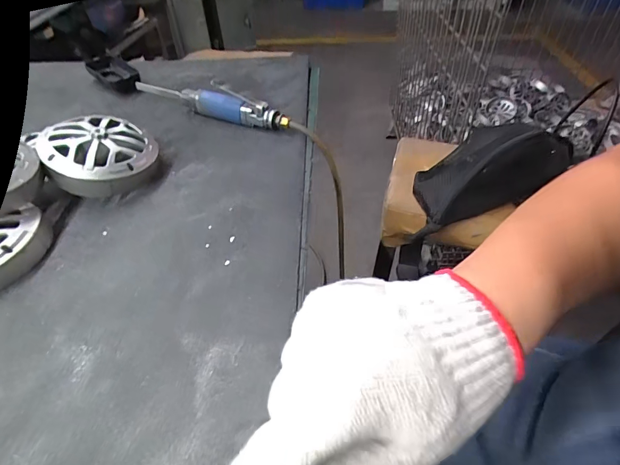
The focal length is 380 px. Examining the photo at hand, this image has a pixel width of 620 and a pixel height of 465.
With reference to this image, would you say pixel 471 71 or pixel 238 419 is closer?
pixel 238 419

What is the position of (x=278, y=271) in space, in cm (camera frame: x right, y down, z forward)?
(-2.9, 3.6, 34.7)

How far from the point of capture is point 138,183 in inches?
16.66

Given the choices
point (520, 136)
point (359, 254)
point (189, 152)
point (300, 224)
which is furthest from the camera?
point (359, 254)

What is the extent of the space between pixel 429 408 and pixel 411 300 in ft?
0.187

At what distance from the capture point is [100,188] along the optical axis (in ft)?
1.302

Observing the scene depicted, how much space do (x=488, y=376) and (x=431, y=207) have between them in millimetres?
380

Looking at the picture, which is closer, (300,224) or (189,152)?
(300,224)

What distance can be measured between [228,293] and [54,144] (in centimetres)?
25.6

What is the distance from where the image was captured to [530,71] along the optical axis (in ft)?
5.598

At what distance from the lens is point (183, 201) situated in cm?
41.9

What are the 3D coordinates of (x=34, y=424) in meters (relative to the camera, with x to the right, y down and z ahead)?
(-0.189, 0.132, 0.258)

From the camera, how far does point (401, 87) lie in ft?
5.298

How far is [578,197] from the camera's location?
27.0cm

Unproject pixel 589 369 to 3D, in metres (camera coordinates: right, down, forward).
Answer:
(0.185, 0.091, 0.249)

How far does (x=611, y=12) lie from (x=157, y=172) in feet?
6.588

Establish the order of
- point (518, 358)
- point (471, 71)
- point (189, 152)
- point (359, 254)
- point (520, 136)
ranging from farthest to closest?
point (359, 254)
point (471, 71)
point (520, 136)
point (189, 152)
point (518, 358)

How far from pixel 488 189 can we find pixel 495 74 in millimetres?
1462

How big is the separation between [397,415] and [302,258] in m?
0.213

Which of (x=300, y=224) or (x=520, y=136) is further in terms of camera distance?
(x=520, y=136)

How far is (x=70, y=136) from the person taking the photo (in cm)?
41.2

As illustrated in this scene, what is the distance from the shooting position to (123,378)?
0.281 metres

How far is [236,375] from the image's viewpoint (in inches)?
11.05
